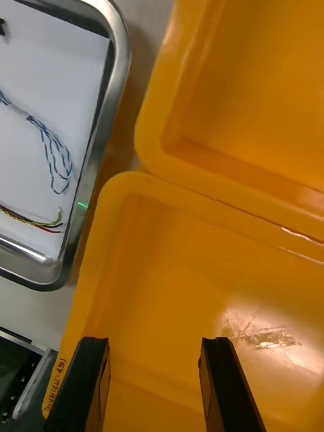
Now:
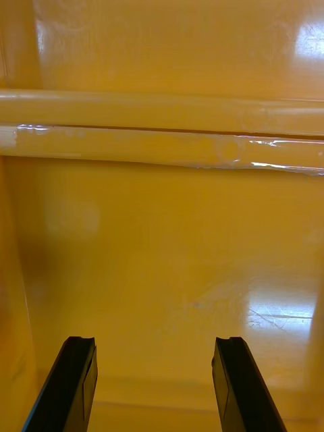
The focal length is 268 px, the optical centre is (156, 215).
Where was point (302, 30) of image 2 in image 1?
out of view
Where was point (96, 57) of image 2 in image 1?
[259, 138]
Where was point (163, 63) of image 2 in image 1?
[311, 161]
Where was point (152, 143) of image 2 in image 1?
[305, 246]
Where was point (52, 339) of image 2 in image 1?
[117, 327]
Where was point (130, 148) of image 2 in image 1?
[287, 244]
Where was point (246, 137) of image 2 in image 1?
out of view
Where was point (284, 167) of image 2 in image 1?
out of view
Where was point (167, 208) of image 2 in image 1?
[260, 265]
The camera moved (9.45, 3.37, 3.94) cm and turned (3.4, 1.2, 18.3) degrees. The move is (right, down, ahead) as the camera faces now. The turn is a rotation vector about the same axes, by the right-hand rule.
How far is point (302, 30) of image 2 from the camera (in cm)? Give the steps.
Same point in image 1: out of view, so can't triangulate
Depth ≈ 16.2 cm
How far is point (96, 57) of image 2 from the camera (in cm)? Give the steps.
Same point in image 1: (259, 138)
Lens distortion: small
Corrected for the turn = (259, 138) rotated by (-3.4, -1.2, -18.3) degrees = (225, 128)
Shift in x = 225 − 96 = 129 px
Pixels from centre = 225 − 156 = 69 px
Depth = (focal length × move right − pixels from centre × move ahead) ÷ shift = (268 × 9.45 − 69 × 3.94) ÷ 129 = (2532.6 − 271.86) ÷ 129 = 2260.74 ÷ 129 = 17.5 cm
